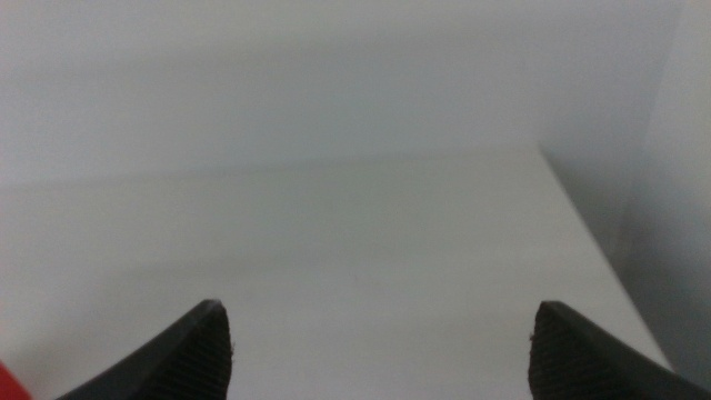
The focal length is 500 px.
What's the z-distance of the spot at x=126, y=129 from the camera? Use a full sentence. From where the picture was taken, the spot at x=126, y=129 is about 0.636 m away.
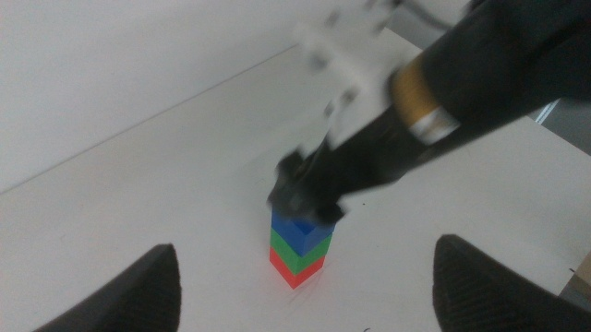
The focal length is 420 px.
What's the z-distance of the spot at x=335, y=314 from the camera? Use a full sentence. From where the picture was taken, the spot at x=335, y=314 is about 0.517 m away.
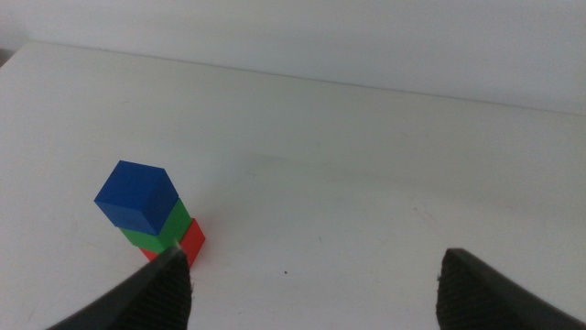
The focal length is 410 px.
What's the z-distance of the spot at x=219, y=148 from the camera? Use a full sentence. From where the picture was taken, the spot at x=219, y=148 is about 0.624 m away.
